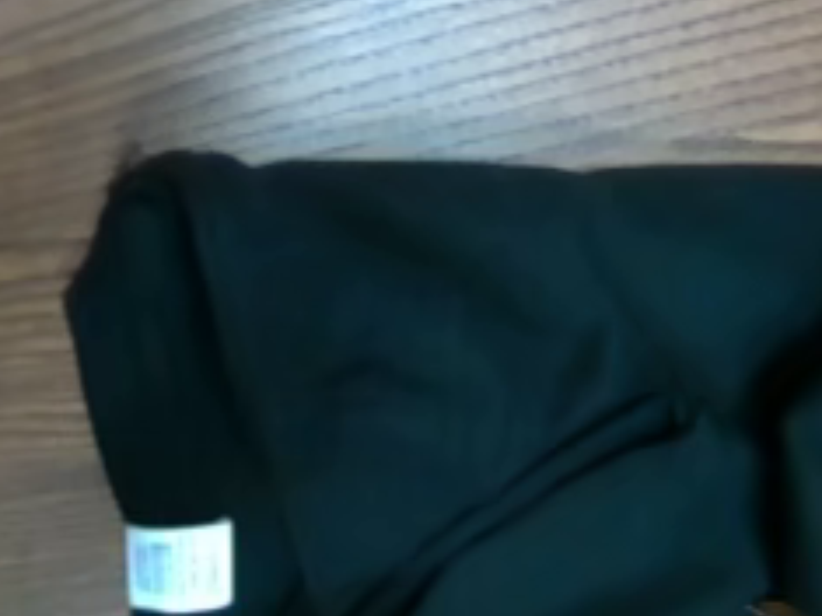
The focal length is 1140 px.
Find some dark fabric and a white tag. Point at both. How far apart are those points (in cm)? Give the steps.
Dark fabric: at (568, 407), depth: about 33.8 cm
White tag: at (180, 554), depth: about 34.2 cm
Offset in the image plane: about 12.4 cm
Depth offset = 34.2 - 33.8 = 0.4 cm
Total distance = sqrt(offset in the image plane^2 + depth offset^2) = sqrt(12.4^2 + 0.4^2) = 12.4 cm
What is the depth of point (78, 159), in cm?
33.9
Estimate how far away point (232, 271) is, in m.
0.321
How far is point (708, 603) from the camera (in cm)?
34.5
